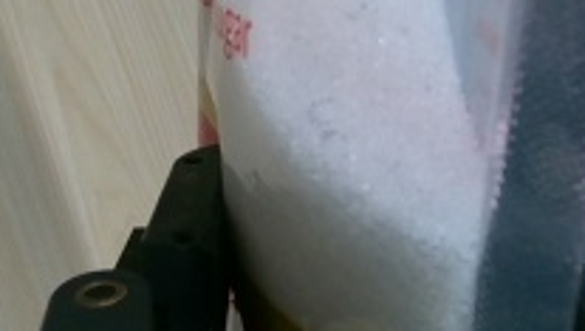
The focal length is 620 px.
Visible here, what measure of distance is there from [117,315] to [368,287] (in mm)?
27

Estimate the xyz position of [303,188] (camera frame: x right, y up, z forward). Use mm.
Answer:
(1, -3, 70)

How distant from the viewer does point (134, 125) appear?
0.313 meters

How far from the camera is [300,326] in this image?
0.075 m

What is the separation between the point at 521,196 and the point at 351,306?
0.075 feet

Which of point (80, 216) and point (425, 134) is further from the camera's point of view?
point (80, 216)

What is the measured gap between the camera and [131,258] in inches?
3.22

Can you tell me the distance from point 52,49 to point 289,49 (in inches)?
9.26

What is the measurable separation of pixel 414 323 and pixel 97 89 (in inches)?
10.27

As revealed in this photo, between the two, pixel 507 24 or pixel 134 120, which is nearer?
pixel 507 24

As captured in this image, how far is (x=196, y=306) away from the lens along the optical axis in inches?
3.05

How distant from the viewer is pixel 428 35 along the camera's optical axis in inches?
2.23

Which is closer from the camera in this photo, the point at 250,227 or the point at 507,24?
the point at 507,24

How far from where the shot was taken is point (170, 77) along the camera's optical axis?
1.170ft

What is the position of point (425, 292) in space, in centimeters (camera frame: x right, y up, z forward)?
(1.3, -1.3, 6.2)

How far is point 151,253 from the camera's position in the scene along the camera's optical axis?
7.7cm

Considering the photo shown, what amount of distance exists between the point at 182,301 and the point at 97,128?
227 millimetres

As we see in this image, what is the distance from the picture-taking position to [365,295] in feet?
0.219

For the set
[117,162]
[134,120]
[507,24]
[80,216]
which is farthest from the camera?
[134,120]

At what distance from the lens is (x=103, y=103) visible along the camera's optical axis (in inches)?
11.64

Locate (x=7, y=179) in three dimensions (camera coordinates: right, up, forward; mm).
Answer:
(-109, -5, 232)

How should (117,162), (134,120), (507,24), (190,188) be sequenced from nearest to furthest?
1. (507,24)
2. (190,188)
3. (117,162)
4. (134,120)

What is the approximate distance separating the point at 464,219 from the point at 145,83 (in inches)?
11.62
